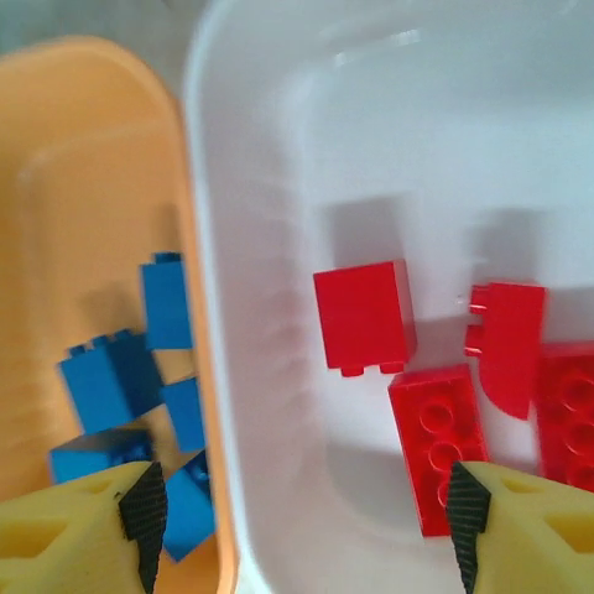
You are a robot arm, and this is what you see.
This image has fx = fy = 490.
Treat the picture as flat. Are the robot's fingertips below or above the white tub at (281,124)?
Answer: Below
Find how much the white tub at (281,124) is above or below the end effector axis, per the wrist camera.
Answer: Up: 5.1 cm
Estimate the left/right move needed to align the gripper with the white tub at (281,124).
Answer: Left: 1.0 cm
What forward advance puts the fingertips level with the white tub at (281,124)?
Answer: 14.3 cm
